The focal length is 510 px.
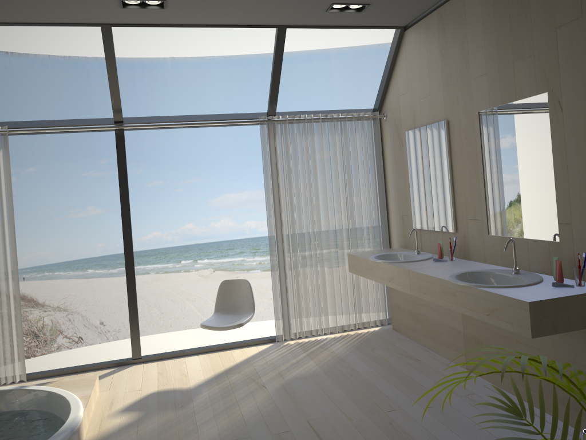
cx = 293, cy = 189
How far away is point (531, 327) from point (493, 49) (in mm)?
1840

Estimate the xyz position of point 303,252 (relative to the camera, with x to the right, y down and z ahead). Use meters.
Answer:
(0.09, 0.58, 4.72)

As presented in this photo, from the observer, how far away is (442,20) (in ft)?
12.8

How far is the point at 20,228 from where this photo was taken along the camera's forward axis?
42.4ft

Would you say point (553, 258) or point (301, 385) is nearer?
point (553, 258)

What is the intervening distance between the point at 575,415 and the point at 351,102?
42.0 ft

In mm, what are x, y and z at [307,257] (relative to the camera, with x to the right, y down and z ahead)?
(137, 639, 4767)

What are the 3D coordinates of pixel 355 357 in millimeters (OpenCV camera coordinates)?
(512, 1372, 4136)

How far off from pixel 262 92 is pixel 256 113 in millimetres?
10409

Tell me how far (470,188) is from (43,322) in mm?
12698

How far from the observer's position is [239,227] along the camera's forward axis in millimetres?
14854

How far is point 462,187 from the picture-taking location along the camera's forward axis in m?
3.80

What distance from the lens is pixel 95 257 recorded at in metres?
13.8

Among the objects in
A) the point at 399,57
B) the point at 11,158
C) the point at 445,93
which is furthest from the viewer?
the point at 11,158

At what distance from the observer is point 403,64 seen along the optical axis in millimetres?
4530

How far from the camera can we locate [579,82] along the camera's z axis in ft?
8.84

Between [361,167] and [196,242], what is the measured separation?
10511mm

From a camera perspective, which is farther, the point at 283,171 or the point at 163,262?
the point at 163,262

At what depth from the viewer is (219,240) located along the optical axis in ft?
48.5

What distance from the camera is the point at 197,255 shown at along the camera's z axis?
14.7 m

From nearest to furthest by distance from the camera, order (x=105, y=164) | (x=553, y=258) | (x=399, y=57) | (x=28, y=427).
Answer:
(x=553, y=258) → (x=28, y=427) → (x=399, y=57) → (x=105, y=164)

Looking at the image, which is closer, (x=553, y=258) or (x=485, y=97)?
(x=553, y=258)

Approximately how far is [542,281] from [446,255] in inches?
49.4
